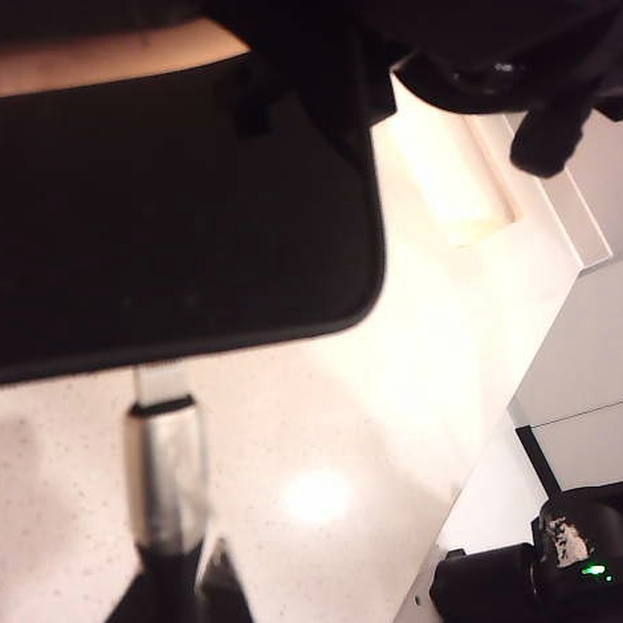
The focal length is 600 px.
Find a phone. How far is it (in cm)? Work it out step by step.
Location: (77, 211)
Opposite edges: (65, 90), (108, 369)
Span in the image = √((108 − 65)² + (369 − 90)²) = 282 px
Real span ≈ 3.2 cm
Depth = focal length × real span ÷ span in the image = 600 × 3.2 ÷ 282 = 6.8 cm
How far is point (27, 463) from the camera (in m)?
0.16
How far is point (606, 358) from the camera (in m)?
2.04
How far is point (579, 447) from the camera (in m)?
2.19
